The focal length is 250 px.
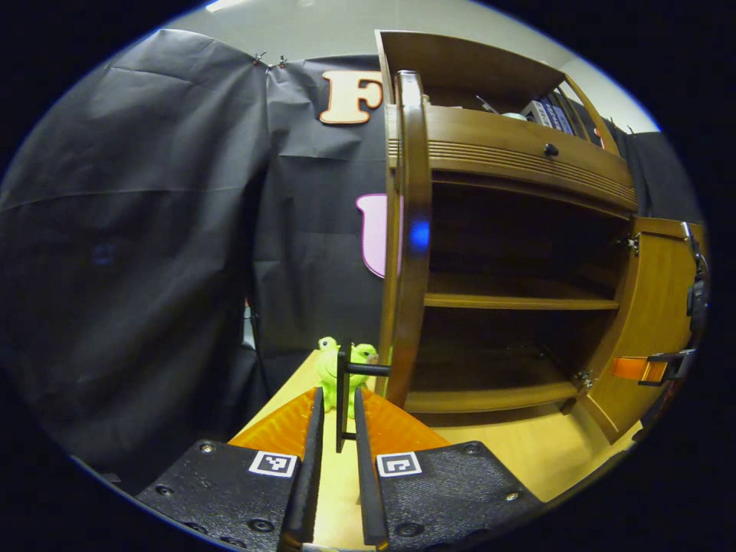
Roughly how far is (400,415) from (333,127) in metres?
0.858

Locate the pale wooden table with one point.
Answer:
(527,452)

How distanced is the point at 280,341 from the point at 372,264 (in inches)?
16.49

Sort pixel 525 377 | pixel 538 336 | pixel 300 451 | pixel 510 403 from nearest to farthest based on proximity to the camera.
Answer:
pixel 300 451 → pixel 510 403 → pixel 525 377 → pixel 538 336

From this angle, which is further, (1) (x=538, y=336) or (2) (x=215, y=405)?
(1) (x=538, y=336)

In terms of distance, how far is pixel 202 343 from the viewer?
45.9 cm

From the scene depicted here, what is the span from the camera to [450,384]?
0.536 meters

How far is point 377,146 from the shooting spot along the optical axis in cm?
68.9

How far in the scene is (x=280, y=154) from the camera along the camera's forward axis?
62.6cm

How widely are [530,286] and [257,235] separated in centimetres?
72.4

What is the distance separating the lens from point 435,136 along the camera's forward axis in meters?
0.312

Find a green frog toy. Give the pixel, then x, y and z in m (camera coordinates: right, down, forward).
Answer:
(328,360), at (-0.089, 0.225, 0.537)

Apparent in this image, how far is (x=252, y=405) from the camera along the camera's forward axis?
71.0cm

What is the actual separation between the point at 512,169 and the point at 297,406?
420mm

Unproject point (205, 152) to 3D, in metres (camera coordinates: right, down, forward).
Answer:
(-0.353, -0.320, 0.391)

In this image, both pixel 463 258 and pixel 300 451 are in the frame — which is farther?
pixel 463 258

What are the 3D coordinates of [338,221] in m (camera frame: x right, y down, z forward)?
(-0.087, -0.187, 0.724)

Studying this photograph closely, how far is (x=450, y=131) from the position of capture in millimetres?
306

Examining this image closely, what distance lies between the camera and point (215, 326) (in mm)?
506
